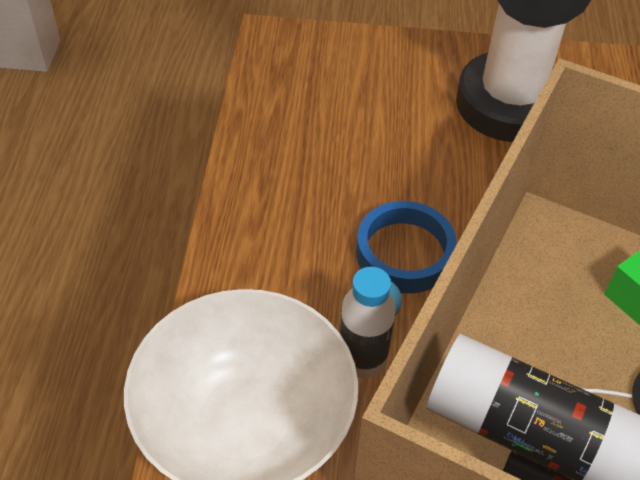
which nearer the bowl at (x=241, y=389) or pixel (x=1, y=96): The bowl at (x=241, y=389)
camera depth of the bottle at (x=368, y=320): 0.721 m
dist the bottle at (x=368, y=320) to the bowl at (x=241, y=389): 0.135 m
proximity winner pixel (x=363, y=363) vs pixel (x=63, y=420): Pixel (x=363, y=363)
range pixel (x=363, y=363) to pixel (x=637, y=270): 0.264 m
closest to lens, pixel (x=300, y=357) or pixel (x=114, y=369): Pixel (x=300, y=357)
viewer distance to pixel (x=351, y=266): 0.863 m
